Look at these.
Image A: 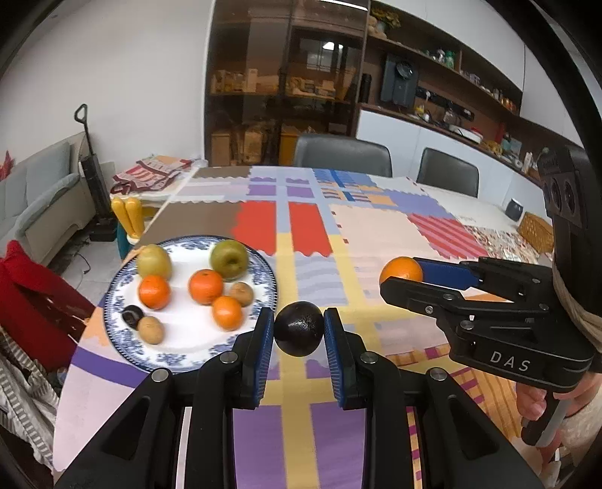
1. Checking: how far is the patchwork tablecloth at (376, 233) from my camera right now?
roughly 16.3in
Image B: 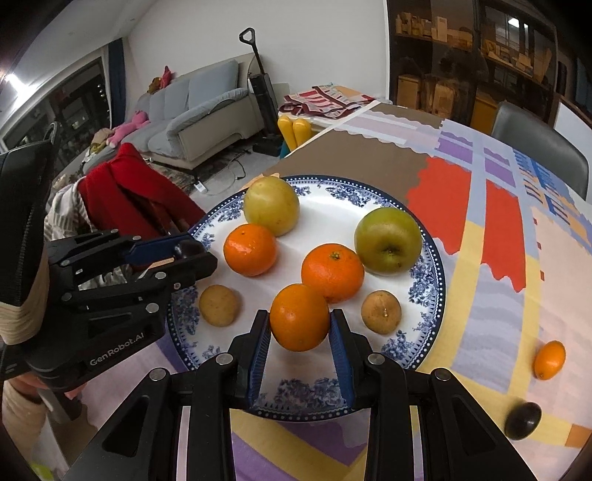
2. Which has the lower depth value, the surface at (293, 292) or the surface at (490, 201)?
the surface at (293, 292)
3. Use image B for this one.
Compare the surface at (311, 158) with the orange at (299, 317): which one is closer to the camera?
the orange at (299, 317)
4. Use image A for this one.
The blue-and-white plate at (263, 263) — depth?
roughly 11.6in
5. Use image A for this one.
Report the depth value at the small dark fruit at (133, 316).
roughly 7.4in
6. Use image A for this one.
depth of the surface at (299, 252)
roughly 13.5in
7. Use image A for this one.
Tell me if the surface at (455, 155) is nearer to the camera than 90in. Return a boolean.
true
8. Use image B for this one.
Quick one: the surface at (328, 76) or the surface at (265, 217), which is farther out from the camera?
the surface at (328, 76)
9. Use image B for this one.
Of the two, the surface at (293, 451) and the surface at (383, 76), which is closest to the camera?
the surface at (293, 451)
